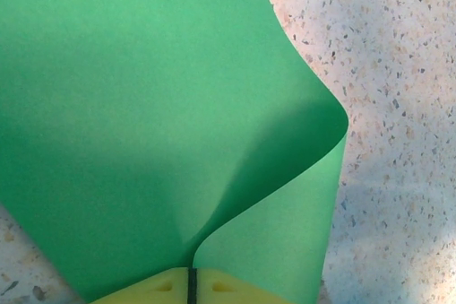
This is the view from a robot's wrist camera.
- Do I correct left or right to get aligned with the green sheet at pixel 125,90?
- The answer is left.
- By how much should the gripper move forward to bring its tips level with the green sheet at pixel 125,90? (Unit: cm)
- Still 1.6cm.
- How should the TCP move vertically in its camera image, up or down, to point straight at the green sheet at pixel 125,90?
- Head up to aim at the green sheet at pixel 125,90.
